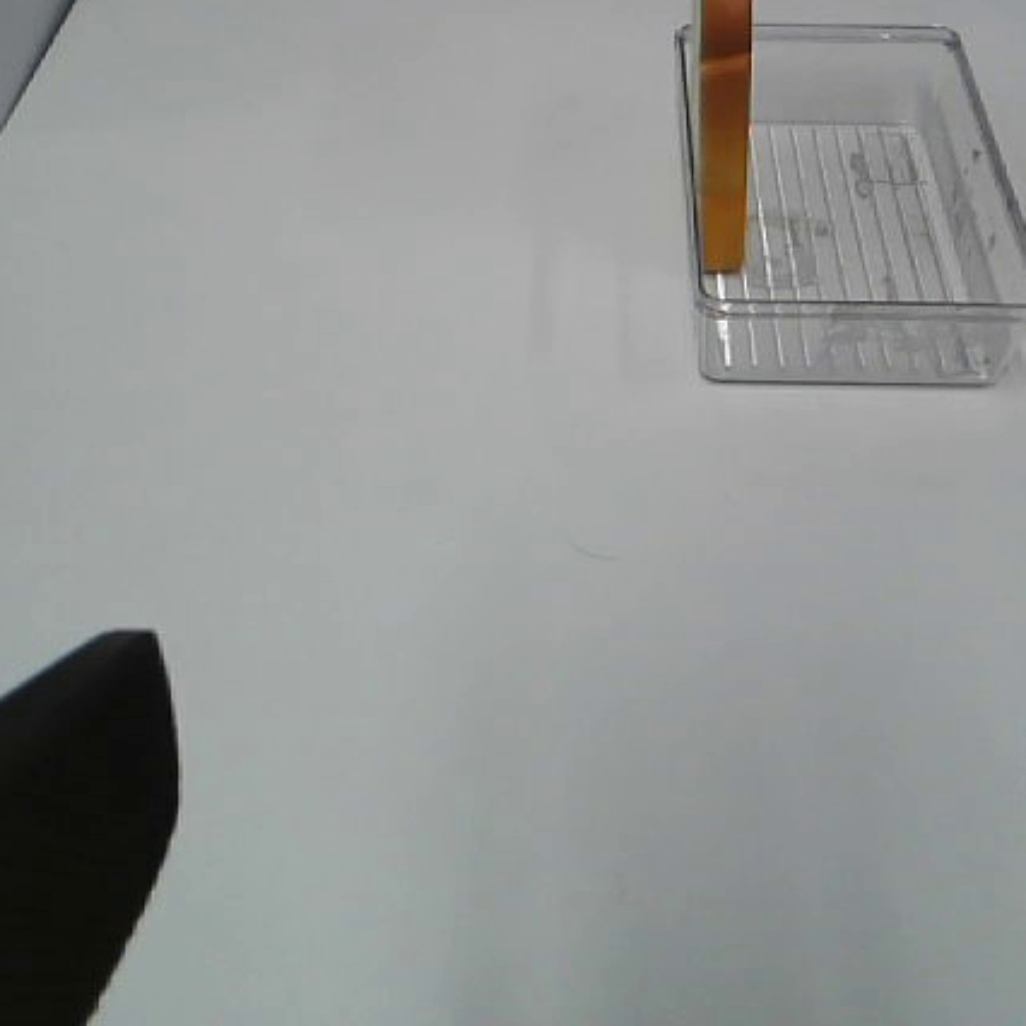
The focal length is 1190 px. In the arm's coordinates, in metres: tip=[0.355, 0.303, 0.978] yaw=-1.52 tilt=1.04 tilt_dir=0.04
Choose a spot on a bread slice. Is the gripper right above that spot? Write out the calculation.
Bread slice: at (723, 85)
Going straight down, the gripper lands: below the image
Error right in the image ≈ 0.052 m
Error up in the image ≈ 0.324 m
Image right, in the arm's axes = (cos(yaw), sin(yaw)) = (cos(-1.52), sin(-1.52)) = (0.051, -0.999)
Image up, in the arm's axes = (-sin(yaw), cos(yaw)) = (0.999, 0.051)
Move = error right * image right + error up * image up = 0.052 * (0.051, -0.999) + 0.324 * (0.999, 0.051) = (0.326, -0.035) m
Goal = tip + move = (0.355, 0.303) + (0.326, -0.035) = (0.681, 0.268) m
Distance to move = sqrt(0.326^2 + (-0.035)^2) = 0.328 m
Lined up (within 0.02 m)? 0.328 >= 0.02, so no
